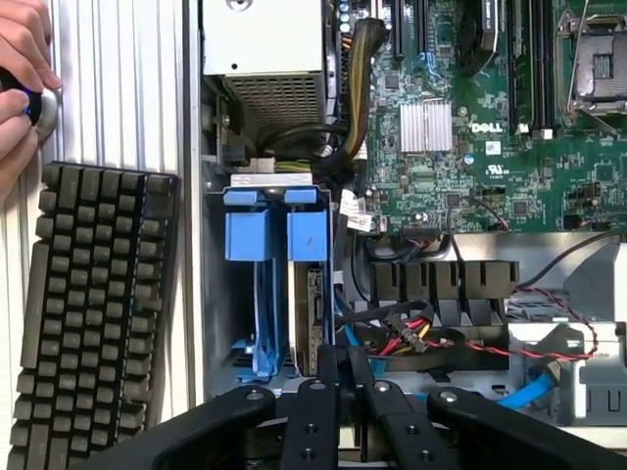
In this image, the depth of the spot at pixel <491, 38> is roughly 27 cm.
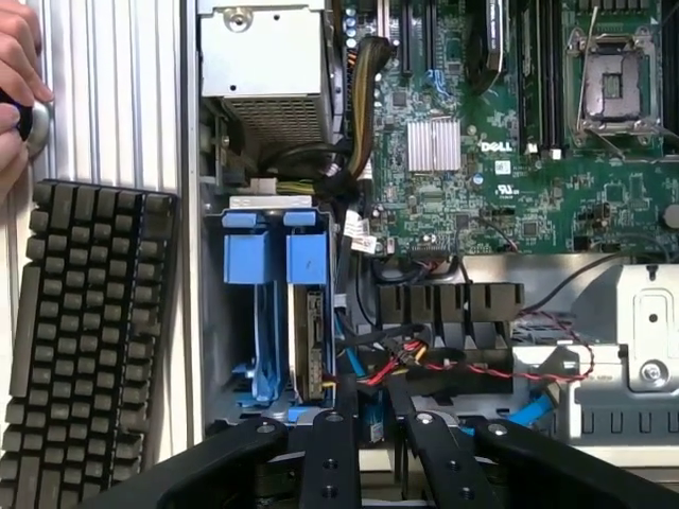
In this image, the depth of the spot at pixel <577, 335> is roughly 31 cm.
